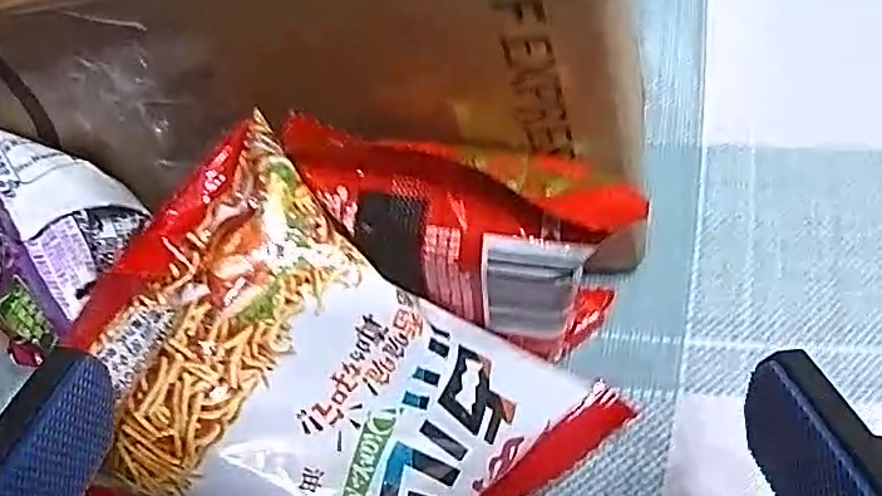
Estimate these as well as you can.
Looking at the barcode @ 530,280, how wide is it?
1.9 centimeters
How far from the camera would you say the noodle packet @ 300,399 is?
13.7 centimeters
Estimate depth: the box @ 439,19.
14.3 centimeters
